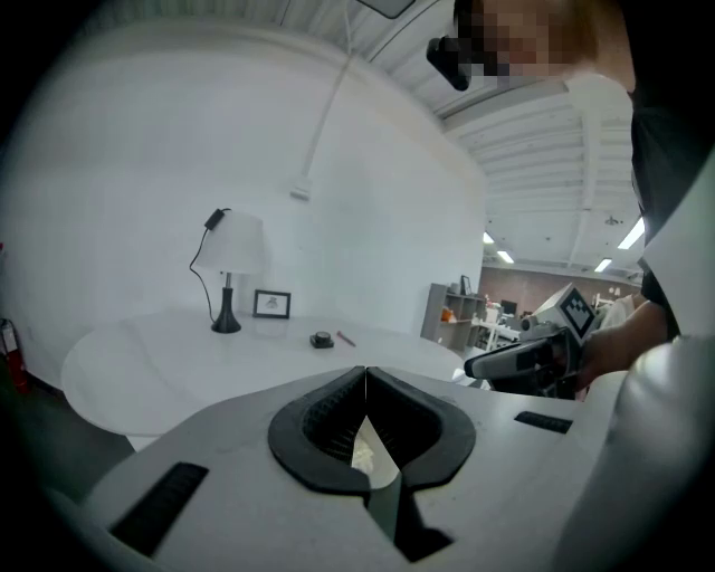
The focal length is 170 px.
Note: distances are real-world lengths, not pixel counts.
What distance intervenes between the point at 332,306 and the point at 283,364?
46.9 centimetres

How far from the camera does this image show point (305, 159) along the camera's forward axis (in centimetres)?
65.2

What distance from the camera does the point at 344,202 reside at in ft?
2.58

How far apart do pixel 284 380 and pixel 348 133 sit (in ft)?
3.64

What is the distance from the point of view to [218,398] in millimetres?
212

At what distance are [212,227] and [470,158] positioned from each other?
2.29 m

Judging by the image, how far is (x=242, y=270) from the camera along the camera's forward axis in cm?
41.2

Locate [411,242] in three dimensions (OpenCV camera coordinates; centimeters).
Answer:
(33.1, -28.1, 105.4)

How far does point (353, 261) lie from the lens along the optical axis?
2.815ft

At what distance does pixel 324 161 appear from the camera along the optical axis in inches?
27.48

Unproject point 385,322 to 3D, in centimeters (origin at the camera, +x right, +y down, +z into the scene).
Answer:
(15.8, 22.7, 103.6)

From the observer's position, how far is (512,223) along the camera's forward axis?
251.3 cm

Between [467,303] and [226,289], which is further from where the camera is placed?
[467,303]

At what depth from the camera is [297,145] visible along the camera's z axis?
61.9 cm

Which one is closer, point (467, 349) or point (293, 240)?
point (293, 240)

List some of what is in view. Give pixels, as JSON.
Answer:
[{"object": "tabletop", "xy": [168, 359]}]

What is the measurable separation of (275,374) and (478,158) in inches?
99.16

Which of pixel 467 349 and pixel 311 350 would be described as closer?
pixel 311 350
